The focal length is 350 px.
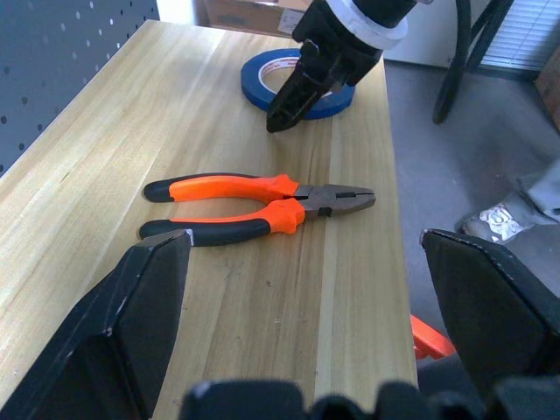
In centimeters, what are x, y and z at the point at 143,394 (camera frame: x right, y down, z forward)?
(-2.7, 3.6, 6.8)

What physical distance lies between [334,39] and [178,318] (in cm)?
20.0

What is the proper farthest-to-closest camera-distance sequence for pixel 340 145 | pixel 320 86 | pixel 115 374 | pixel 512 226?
pixel 512 226 > pixel 340 145 > pixel 320 86 > pixel 115 374

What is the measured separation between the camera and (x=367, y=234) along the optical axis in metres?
0.23

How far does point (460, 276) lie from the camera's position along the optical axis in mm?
84

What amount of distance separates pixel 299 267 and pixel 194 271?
64 millimetres

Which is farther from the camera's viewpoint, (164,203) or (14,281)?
(164,203)

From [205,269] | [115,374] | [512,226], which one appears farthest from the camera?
[512,226]

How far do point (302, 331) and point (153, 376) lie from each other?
0.418 ft

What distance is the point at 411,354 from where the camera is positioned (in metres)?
0.19

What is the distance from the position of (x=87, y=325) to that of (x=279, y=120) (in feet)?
0.77

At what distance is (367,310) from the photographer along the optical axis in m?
0.20

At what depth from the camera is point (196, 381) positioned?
17.1 centimetres

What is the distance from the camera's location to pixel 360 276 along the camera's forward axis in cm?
21.4

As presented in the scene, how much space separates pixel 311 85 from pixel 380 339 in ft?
0.56

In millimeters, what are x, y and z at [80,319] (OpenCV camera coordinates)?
(-36, 20, 62)

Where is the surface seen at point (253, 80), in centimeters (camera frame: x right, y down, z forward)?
(-2.5, -12.8, 33.6)

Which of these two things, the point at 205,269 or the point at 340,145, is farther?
the point at 340,145

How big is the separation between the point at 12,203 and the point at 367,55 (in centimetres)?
25.8

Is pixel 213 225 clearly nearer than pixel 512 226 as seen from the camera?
Yes

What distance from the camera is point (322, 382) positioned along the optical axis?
0.570 ft

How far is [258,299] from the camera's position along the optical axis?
20.0cm

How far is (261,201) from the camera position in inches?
9.53
